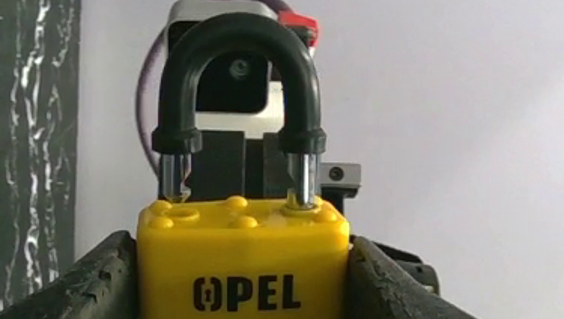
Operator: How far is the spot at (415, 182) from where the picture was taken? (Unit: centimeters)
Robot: 77.6cm
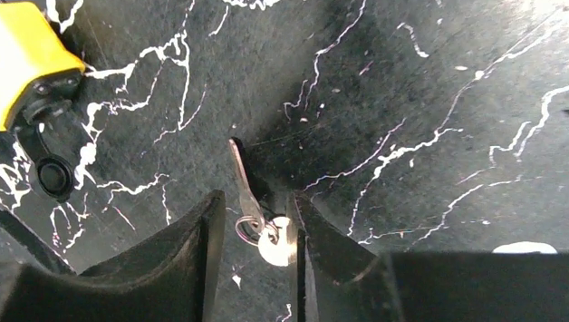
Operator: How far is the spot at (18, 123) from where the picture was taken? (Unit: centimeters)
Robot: 16.6cm
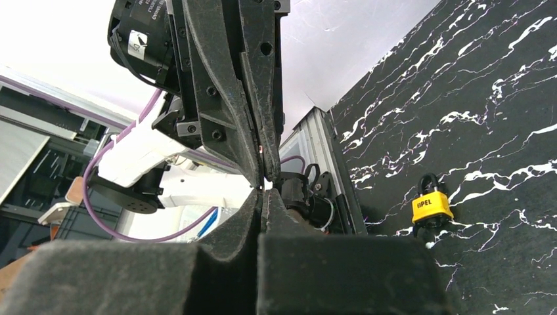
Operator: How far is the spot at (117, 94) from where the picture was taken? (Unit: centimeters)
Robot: 68.4cm
